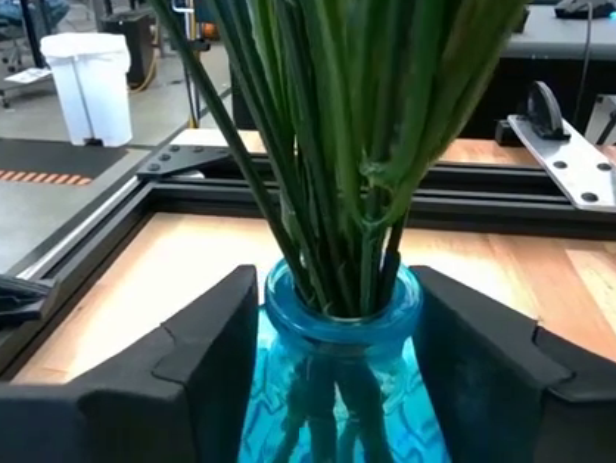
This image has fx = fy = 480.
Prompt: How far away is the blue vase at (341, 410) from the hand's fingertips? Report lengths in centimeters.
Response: ~2.7 cm

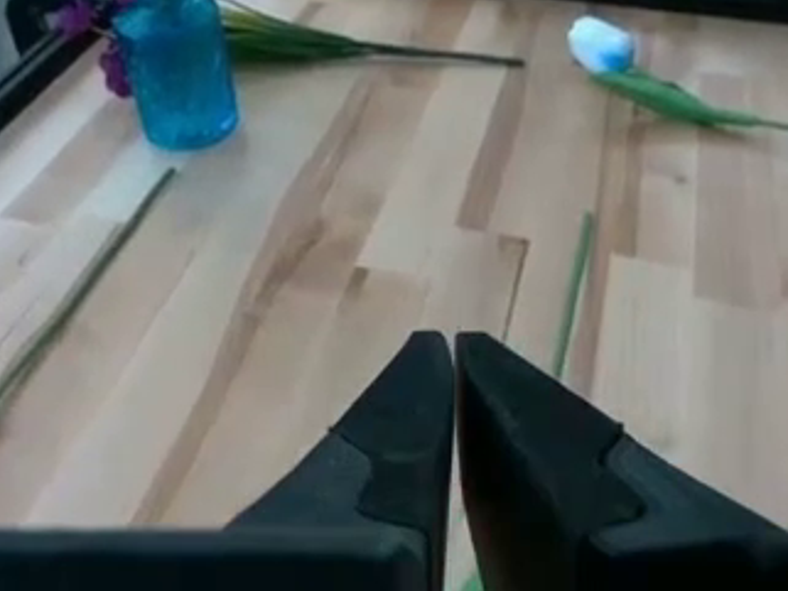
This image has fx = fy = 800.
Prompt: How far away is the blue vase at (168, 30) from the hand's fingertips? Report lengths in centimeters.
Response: ~40.6 cm

